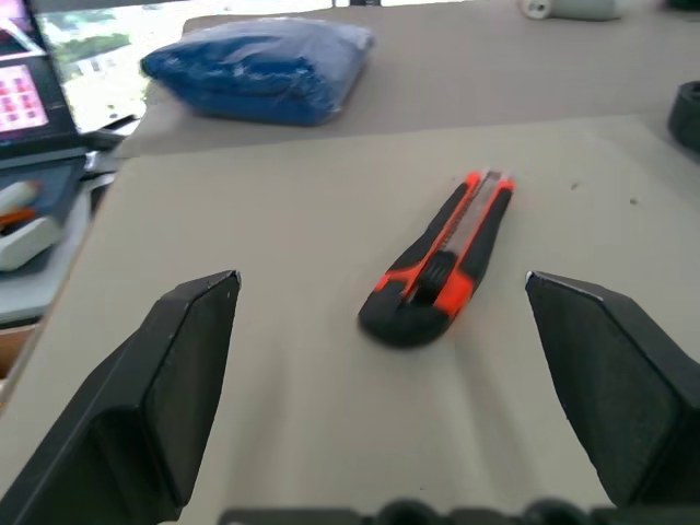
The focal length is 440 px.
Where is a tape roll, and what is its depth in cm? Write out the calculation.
Location: (684, 119)
Endpoints: (683, 84), (683, 144)
Apparent span = 144 - 84 = 60 px
True span ≈ 4.0 cm
Distance = focal length · true span / apparent span = 440 · 4.0 / 60 = 29.3 cm
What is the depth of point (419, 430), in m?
0.152
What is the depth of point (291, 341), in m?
0.183
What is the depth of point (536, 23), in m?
0.531
